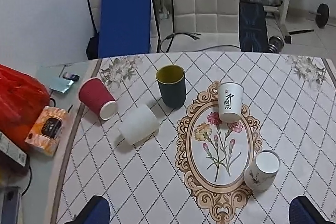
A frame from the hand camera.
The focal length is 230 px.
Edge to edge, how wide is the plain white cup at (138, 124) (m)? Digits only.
0.091
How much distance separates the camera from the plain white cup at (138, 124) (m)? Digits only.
0.502
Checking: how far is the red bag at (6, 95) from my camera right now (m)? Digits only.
0.446
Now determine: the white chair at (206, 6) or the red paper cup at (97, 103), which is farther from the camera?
white chair
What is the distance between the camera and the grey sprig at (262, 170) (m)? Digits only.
0.404
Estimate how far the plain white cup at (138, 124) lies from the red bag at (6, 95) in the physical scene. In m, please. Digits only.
0.399
